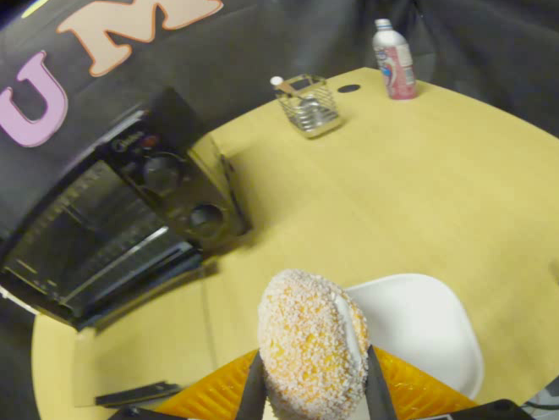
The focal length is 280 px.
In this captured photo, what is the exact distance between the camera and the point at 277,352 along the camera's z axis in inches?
4.42

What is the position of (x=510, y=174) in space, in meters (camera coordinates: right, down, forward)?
(0.264, -0.061, 0.240)

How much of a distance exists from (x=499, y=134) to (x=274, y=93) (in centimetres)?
58.1

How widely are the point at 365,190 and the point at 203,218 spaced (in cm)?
18.7

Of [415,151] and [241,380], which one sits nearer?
[241,380]

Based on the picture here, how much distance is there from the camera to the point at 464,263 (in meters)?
0.202

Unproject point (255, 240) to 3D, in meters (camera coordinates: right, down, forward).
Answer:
(-0.029, 0.042, 0.339)

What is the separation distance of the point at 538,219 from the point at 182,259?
1.297 ft

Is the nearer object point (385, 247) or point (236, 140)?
point (385, 247)

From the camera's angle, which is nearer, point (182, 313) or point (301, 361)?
point (301, 361)

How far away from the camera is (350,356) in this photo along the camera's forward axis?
101mm

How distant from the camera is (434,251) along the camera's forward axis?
225 mm

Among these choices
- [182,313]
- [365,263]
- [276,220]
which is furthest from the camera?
[276,220]

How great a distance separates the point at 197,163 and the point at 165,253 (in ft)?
0.457

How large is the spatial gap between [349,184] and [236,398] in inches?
11.86

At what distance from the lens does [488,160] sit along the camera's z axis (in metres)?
0.269

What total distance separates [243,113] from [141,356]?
68.9cm

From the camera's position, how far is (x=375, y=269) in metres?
0.241

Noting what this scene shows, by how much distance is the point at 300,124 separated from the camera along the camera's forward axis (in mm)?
442

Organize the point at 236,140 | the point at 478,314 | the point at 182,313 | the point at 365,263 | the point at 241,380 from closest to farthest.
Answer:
the point at 241,380, the point at 478,314, the point at 365,263, the point at 182,313, the point at 236,140

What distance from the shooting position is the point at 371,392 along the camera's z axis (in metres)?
0.087

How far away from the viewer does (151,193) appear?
244 mm

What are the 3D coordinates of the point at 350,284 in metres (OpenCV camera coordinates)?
(0.066, 0.078, 0.243)
